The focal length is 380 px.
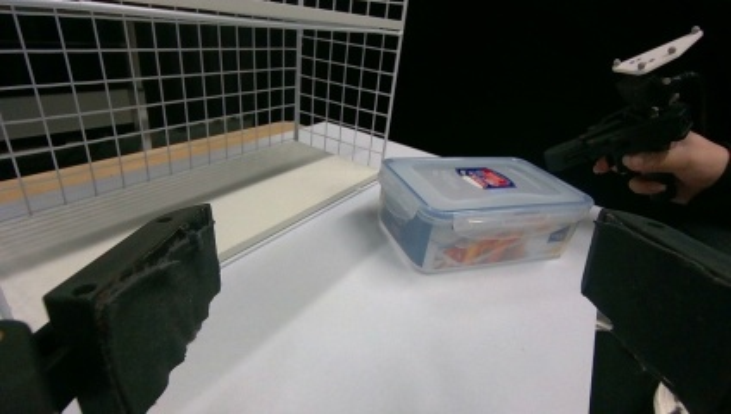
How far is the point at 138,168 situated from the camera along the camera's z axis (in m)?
0.432

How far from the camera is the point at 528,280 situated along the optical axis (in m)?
0.352

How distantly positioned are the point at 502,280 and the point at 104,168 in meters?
0.446

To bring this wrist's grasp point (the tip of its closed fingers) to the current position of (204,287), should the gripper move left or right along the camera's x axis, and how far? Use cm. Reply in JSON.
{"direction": "left", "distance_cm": 4.5}

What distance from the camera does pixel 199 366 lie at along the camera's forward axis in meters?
0.227

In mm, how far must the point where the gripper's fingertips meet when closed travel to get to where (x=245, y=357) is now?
178

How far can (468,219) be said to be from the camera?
307 millimetres

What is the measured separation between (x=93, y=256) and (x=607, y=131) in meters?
0.501

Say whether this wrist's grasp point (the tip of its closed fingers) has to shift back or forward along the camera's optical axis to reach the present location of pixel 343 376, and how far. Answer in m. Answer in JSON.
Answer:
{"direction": "forward", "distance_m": 0.122}

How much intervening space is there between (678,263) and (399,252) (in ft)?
0.985

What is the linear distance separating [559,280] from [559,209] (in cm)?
7.0

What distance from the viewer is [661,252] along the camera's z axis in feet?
0.238

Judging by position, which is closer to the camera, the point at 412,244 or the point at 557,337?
the point at 557,337

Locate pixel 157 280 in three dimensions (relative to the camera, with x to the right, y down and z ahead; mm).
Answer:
(-37, 13, 66)

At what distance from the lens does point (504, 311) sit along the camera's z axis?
0.307 m

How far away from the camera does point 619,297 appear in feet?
0.269

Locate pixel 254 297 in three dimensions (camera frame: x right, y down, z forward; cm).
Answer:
(-8.6, 6.9, 28.7)

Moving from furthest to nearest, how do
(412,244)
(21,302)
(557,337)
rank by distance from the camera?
(412,244) > (557,337) > (21,302)

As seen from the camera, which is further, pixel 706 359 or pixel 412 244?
pixel 412 244

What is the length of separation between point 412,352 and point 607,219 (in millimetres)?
198

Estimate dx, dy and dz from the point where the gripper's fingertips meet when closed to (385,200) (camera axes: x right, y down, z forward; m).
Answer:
(0.010, -0.009, 0.273)

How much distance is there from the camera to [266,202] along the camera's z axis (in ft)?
1.287

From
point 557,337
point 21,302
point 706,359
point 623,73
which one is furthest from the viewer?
point 623,73

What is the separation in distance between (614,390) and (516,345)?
2.52 inches

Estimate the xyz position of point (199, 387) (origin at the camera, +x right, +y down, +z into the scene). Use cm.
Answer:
(-9.6, 10.4, 21.5)

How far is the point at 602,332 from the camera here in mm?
297

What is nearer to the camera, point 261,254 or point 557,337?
point 557,337
